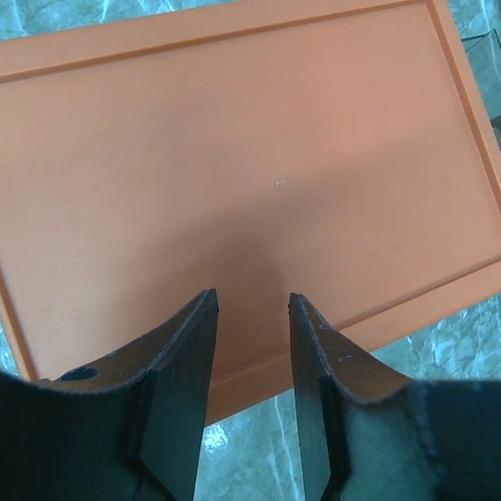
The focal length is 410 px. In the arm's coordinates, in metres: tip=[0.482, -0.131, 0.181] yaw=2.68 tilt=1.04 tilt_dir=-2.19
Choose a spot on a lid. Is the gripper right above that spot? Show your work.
Lid: at (260, 151)
Spot straight below the gripper: (244, 302)
Error right in the image ≈ 0.005 m
Error up in the image ≈ 0.064 m
Image right, in the arm's axes = (cos(yaw), sin(yaw)) = (cos(2.68), sin(2.68)) = (-0.895, 0.445)
Image up, in the arm's axes = (-sin(yaw), cos(yaw)) = (-0.445, -0.895)
Move = error right × image right + error up × image up = 0.005 × (-0.895, 0.445) + 0.064 × (-0.445, -0.895) = (-0.033, -0.055) m
New position = tip + move = (0.482, -0.131) + (-0.033, -0.055) = (0.449, -0.186) m
Length of the move = √((-0.033)² + (-0.055)²) = 0.064 m
Lined up (within 0.02 m)? 0.064 ≥ 0.02, so no
